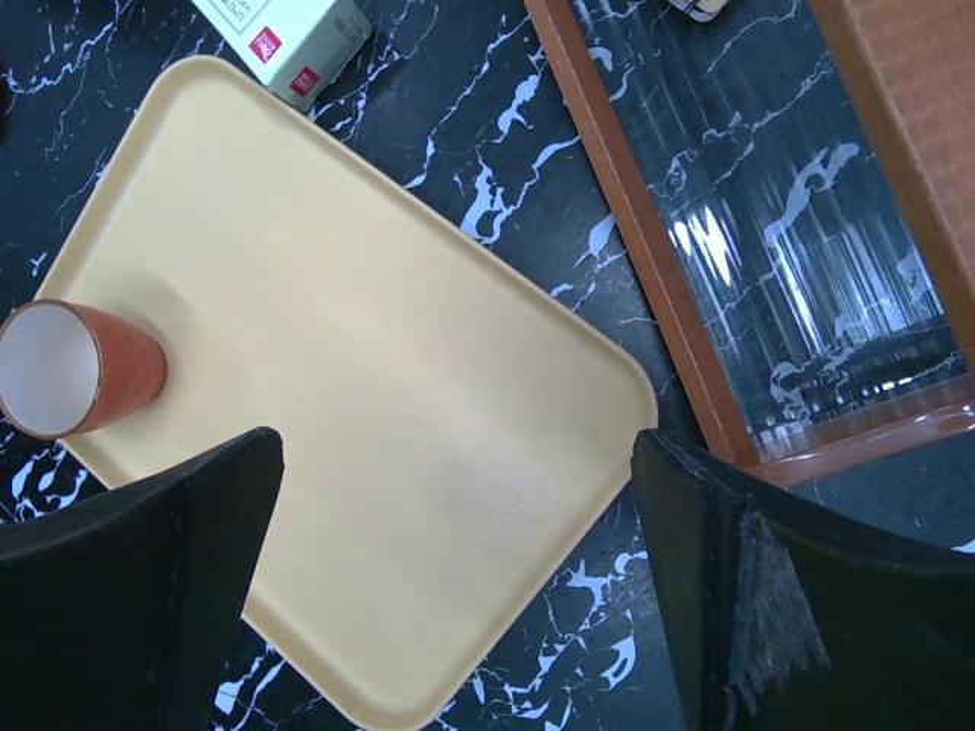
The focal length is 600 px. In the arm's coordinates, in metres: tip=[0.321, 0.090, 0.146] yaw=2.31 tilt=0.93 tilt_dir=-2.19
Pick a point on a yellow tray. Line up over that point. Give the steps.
Yellow tray: at (459, 422)
Going straight down, the gripper lands at: (537, 413)
Offset right in the picture ≈ -0.037 m
Offset up in the picture ≈ -0.005 m
Picture right, in the arm's axes = (cos(yaw), sin(yaw)) = (cos(2.31), sin(2.31)) = (-0.674, 0.739)
Picture up, in the arm's axes = (-sin(yaw), cos(yaw)) = (-0.739, -0.674)
Move = offset right * picture right + offset up * picture up = -0.037 * (-0.674, 0.739) + (-0.005) * (-0.739, -0.674) = (0.029, -0.024) m
New position = tip + move = (0.321, 0.090) + (0.029, -0.024) = (0.350, 0.066) m
Distance to move = sqrt(0.029^2 + (-0.024)^2) = 0.038 m
Lined up before moving (within 0.02 m)? 0.038 >= 0.02, so no
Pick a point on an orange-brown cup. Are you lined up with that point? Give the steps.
Orange-brown cup: at (79, 369)
Going straight down, the gripper lands at: (537, 413)
Offset right in the picture ≈ -0.200 m
Offset up in the picture ≈ 0.020 m
Picture right, in the arm's axes = (cos(yaw), sin(yaw)) = (cos(2.31), sin(2.31)) = (-0.674, 0.739)
Picture up, in the arm's axes = (-sin(yaw), cos(yaw)) = (-0.739, -0.674)
Move = offset right * picture right + offset up * picture up = -0.200 * (-0.674, 0.739) + 0.020 * (-0.739, -0.674) = (0.120, -0.161) m
New position = tip + move = (0.321, 0.090) + (0.120, -0.161) = (0.441, -0.071) m
Distance to move = sqrt(0.120^2 + (-0.161)^2) = 0.201 m
Lined up (within 0.02 m)? 0.201 >= 0.02, so no
